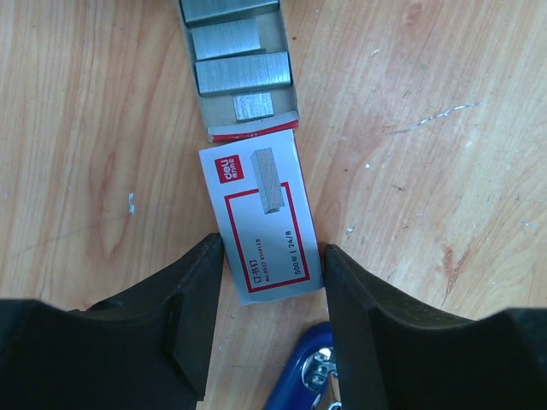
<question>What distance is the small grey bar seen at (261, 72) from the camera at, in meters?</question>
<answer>0.130 m.</answer>
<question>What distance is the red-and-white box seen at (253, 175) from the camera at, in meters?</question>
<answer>0.135 m.</answer>
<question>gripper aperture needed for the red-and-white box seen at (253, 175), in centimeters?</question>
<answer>3.8 cm.</answer>
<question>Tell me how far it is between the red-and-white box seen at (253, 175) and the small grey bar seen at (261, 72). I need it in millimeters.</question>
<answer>41 mm.</answer>
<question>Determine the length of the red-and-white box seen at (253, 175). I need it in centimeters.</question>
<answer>6.8 cm.</answer>
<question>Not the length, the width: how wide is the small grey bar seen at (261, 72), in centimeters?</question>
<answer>1.3 cm.</answer>
